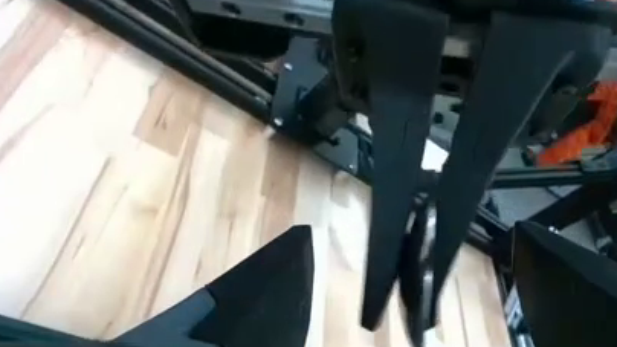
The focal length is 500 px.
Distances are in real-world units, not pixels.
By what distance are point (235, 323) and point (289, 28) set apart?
11.6 centimetres

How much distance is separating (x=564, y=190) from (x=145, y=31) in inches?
23.02

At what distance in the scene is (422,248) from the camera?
118 mm

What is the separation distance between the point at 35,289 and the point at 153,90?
22.0 centimetres

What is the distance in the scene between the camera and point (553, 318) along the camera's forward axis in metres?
0.082

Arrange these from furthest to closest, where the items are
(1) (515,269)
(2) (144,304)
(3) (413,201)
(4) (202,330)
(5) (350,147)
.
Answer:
(5) (350,147)
(2) (144,304)
(3) (413,201)
(1) (515,269)
(4) (202,330)

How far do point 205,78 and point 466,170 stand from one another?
0.458m

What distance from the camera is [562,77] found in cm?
12.1

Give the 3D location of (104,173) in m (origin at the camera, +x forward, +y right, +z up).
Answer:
(0.414, -0.160, 0.000)

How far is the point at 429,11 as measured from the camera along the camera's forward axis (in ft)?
0.395

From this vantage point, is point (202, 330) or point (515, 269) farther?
point (515, 269)

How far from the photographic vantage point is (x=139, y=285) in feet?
1.254

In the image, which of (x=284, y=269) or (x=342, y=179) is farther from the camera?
(x=342, y=179)

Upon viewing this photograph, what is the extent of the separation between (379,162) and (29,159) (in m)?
0.342

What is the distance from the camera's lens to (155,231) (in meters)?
0.414

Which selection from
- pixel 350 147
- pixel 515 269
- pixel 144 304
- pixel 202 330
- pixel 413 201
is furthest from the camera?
pixel 350 147

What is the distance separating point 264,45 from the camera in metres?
0.176

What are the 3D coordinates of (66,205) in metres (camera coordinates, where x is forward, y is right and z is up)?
(0.381, -0.174, -0.023)

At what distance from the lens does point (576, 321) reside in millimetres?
75

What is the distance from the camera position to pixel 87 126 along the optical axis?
42.8cm

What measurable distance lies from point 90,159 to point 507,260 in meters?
0.588

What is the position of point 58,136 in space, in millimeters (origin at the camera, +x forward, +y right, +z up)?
(407, -192, 29)

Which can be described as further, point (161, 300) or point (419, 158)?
point (161, 300)
